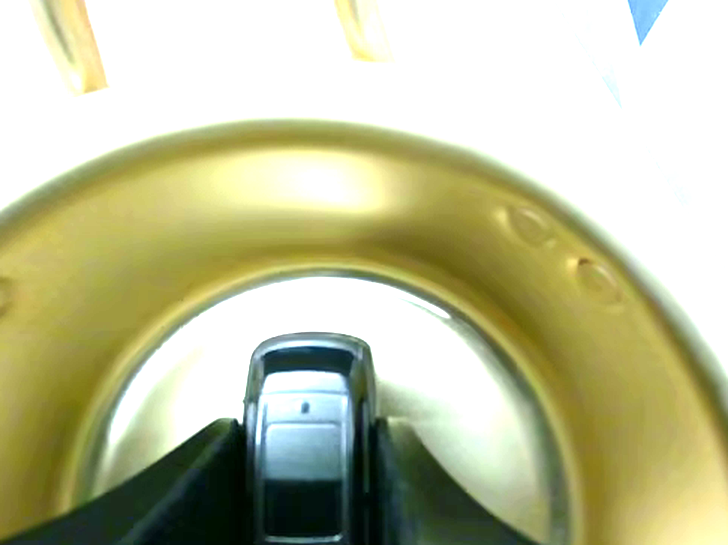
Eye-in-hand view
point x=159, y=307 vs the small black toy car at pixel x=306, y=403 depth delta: 1.4 inches
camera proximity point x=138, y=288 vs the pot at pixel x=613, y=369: the pot at pixel x=613, y=369
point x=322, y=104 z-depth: 3.8 inches
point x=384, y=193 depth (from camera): 4.4 inches
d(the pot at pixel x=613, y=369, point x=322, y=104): 2.7 inches
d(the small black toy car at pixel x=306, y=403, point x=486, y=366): 2.1 inches
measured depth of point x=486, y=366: 5.6 inches
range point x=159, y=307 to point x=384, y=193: 2.6 inches
